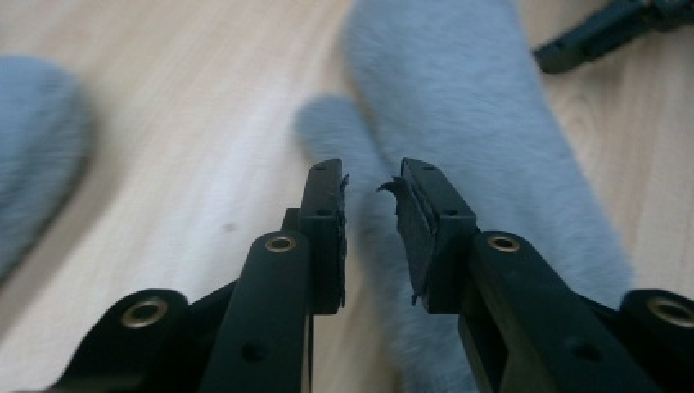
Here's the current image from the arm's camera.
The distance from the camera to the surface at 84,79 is 169 mm.
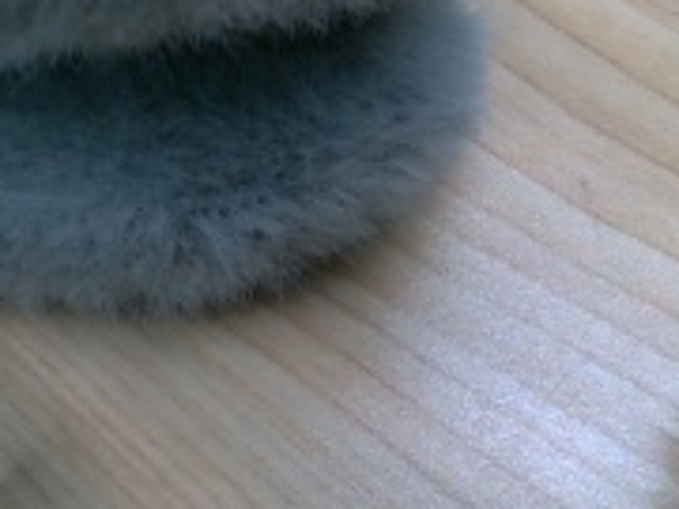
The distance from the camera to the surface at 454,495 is 95 mm.
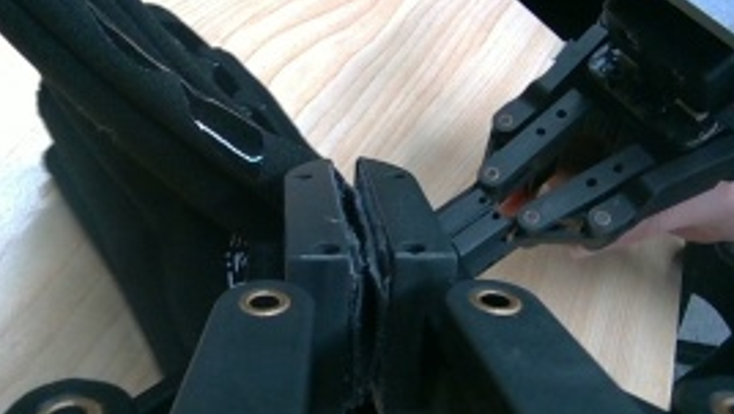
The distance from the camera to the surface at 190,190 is 129 mm.
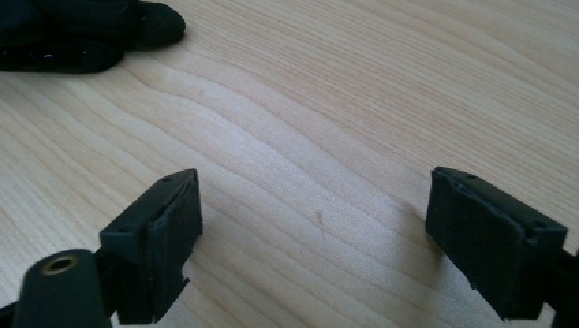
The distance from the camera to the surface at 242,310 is 90 mm.
